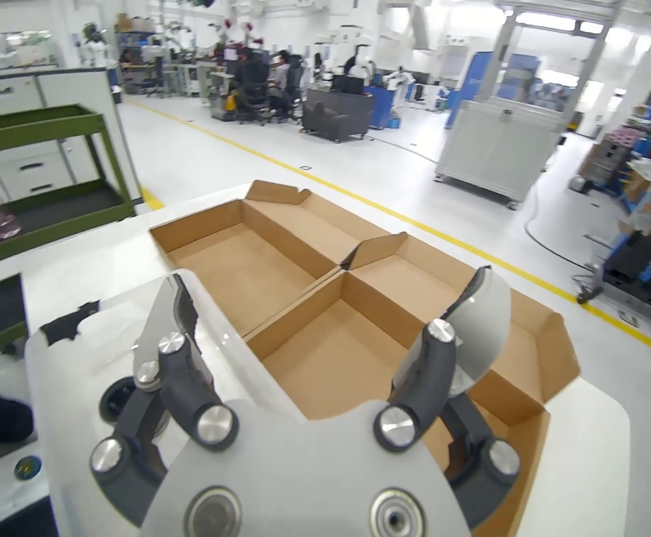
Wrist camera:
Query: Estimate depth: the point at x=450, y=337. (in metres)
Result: Around 0.08 metres.
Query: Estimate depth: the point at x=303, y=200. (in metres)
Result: Around 0.73 metres.
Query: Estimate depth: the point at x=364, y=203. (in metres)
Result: Around 2.05 metres.
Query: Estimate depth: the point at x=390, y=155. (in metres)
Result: Around 3.16 metres.
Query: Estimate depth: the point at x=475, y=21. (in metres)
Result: Around 3.31 metres.
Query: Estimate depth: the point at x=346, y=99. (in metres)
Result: Around 3.07 metres.
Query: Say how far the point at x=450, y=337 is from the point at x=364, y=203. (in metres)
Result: Around 2.06 metres.
